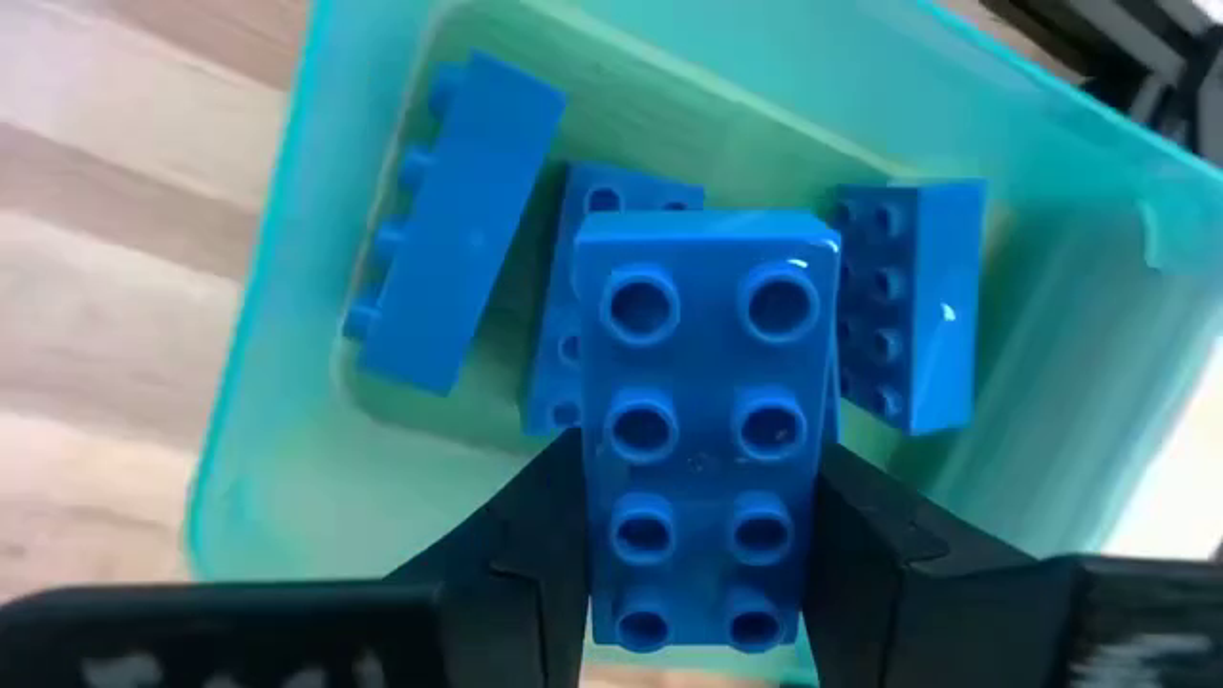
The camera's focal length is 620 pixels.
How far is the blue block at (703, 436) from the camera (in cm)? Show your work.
Physical span ~ 6.4 cm
Endpoints: (700, 644), (707, 208)
Span in pixels = sqrt((707 - 700)**2 + (644 - 208)**2) = 436 px
Depth = focal length * physical span / span in pixels = 620 * 6.4 / 436 = 9.1 cm
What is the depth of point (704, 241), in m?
0.077
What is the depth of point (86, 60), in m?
0.127
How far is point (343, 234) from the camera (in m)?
0.146
